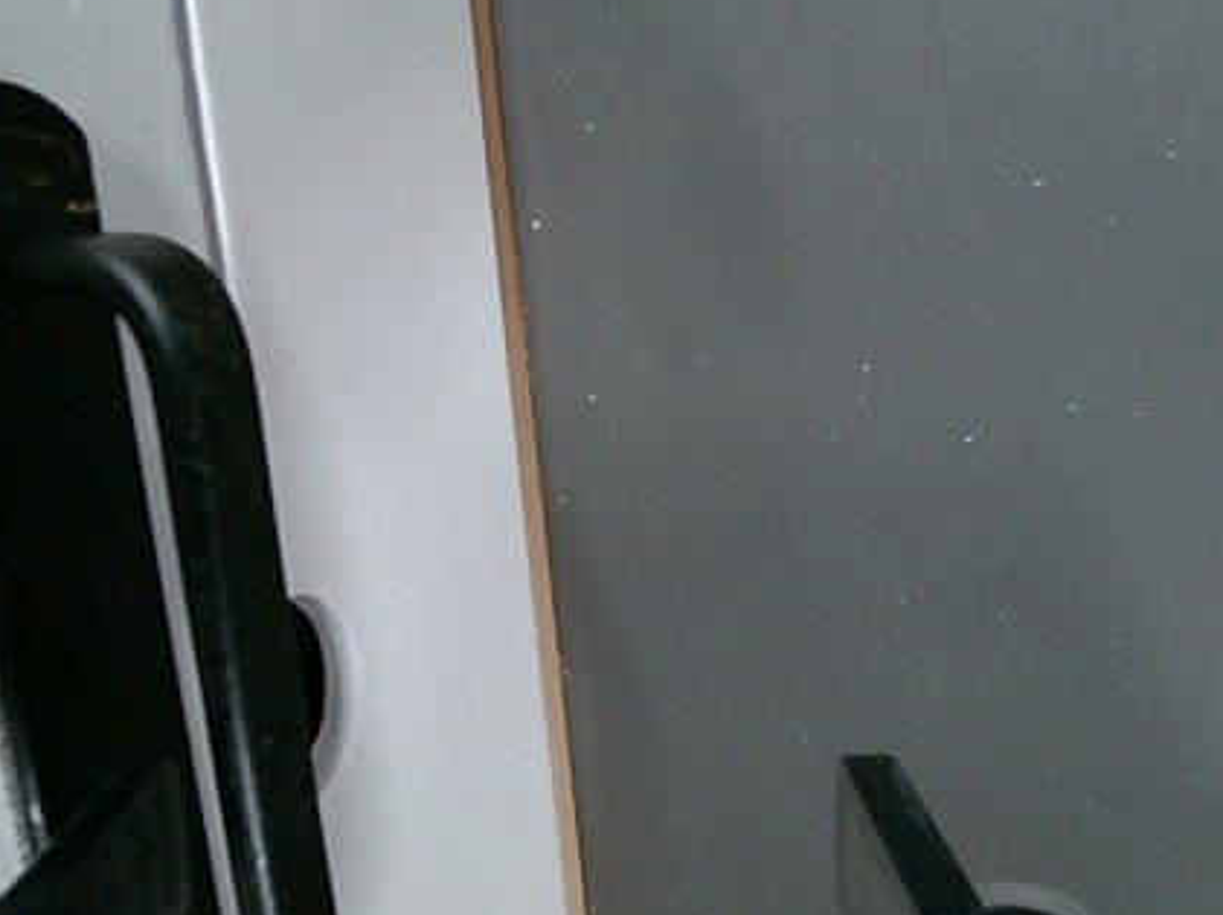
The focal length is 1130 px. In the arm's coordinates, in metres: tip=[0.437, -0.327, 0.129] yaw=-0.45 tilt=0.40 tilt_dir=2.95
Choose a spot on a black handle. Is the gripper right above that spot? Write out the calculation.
Black handle: pixel (230, 567)
Where the gripper would land: (751, 549)
Gap right in the picture ≈ -0.028 m
Gap up in the picture ≈ 0.045 m
Picture right, in the arm's axes = (cos(yaw), sin(yaw)) = (cos(-0.45), sin(-0.45)) = (0.900, -0.435)
Picture up, in the arm's axes = (-sin(yaw), cos(yaw)) = (0.435, 0.900)
Move = gap right · picture right + gap up · picture up = -0.028 · (0.900, -0.435) + 0.045 · (0.435, 0.900) = (-0.006, 0.053) m
Target = tip + move = (0.437, -0.327) + (-0.006, 0.053) = (0.431, -0.274) m
Length of the move = √((-0.006)² + 0.053²) = 0.053 m
Lined up (within 0.02 m)? 0.053 ≥ 0.02, so no
